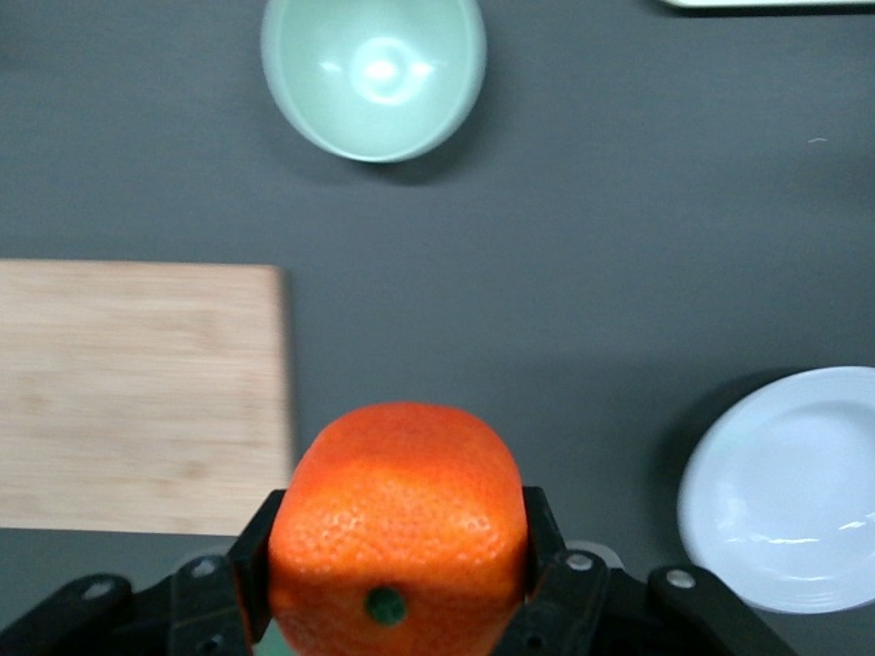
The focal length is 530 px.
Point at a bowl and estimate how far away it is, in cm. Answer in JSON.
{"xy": [375, 78], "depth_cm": 38.1}
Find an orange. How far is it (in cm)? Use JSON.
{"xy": [397, 547], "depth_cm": 11.4}
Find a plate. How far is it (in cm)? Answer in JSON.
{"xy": [775, 499], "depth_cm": 44.4}
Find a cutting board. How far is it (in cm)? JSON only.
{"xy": [146, 410], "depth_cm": 44.2}
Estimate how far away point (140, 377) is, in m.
0.43
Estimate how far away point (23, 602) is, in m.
0.50
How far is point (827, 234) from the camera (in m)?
0.41
